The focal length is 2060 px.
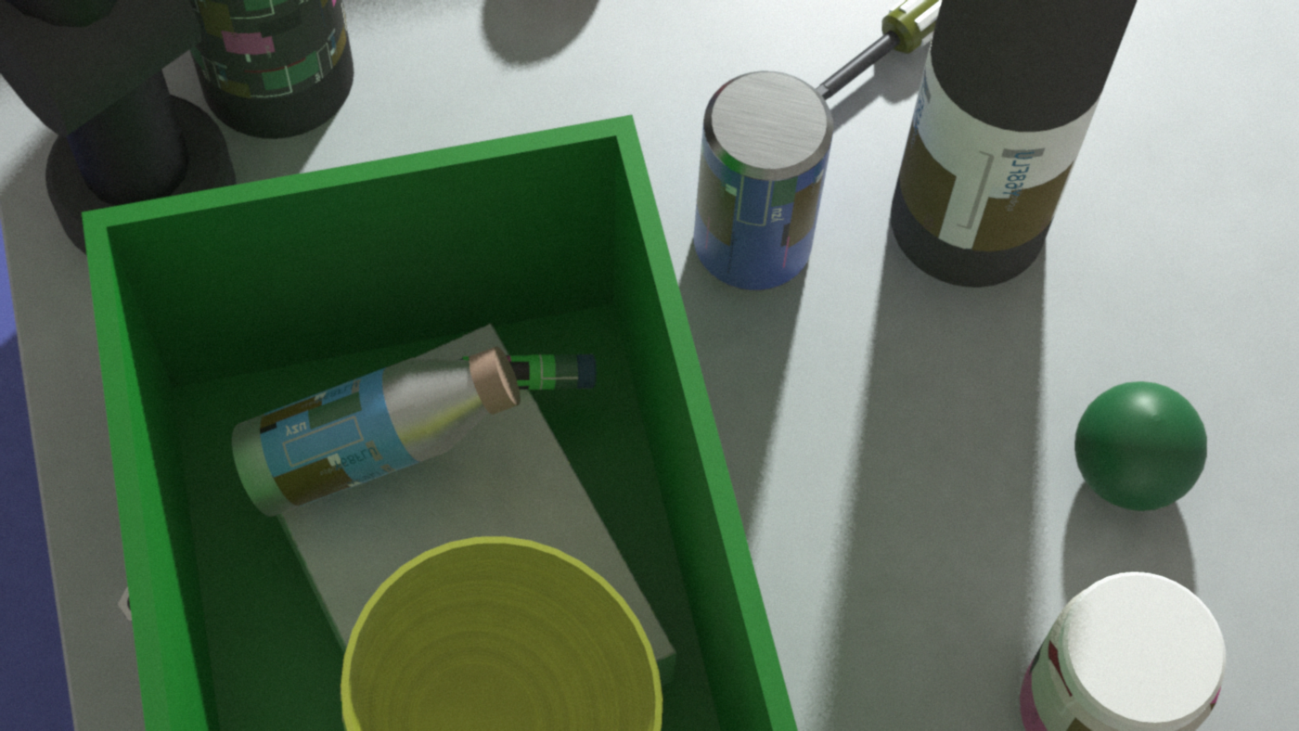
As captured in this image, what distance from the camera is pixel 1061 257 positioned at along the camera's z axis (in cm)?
114.7

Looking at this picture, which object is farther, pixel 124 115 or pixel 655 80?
pixel 655 80

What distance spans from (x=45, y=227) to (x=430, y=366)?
295mm

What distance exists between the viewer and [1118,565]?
1.064m

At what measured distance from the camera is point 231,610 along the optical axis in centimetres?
103.8

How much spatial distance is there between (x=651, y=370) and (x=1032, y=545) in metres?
0.224

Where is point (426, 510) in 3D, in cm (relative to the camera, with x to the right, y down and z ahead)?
(-11.0, 7.2, 101.7)

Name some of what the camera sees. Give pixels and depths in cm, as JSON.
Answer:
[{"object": "ball", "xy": [1140, 445], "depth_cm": 102.6}, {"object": "jar", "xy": [1126, 660], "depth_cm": 93.8}]

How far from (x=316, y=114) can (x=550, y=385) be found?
0.779ft

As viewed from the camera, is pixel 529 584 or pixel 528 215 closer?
pixel 529 584

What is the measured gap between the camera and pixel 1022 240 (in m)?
1.099

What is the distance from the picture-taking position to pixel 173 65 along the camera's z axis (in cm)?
119.1

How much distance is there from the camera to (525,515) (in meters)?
1.018

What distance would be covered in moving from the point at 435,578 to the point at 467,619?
3.2 centimetres

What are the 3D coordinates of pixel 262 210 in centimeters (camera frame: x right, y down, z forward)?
(-18.1, -7.3, 96.2)

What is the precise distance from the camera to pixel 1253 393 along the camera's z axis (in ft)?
3.645

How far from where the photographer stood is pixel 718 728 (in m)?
1.017

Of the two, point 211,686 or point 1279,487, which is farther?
point 1279,487
